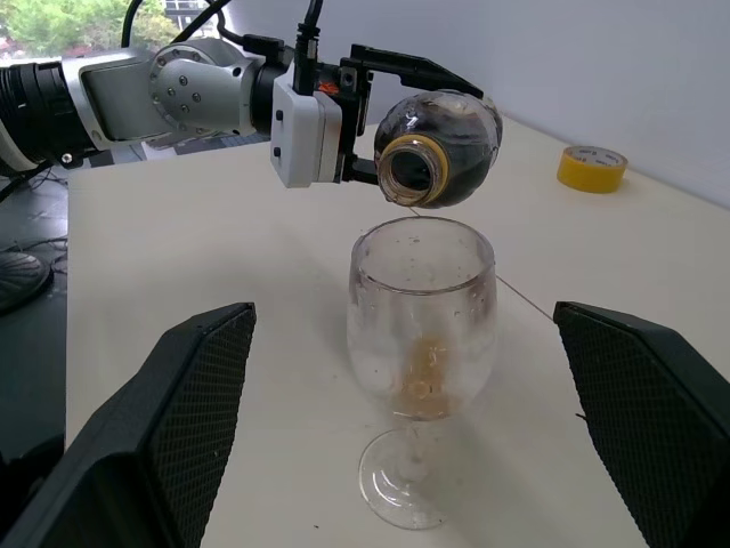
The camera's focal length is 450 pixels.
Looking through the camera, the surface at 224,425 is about 81 millimeters away.
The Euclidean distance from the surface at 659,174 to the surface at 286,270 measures 535 millimeters.
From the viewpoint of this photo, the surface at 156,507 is 60 millimeters away.
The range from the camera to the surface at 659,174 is 613 millimeters.
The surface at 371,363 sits 186 millimeters from the camera.
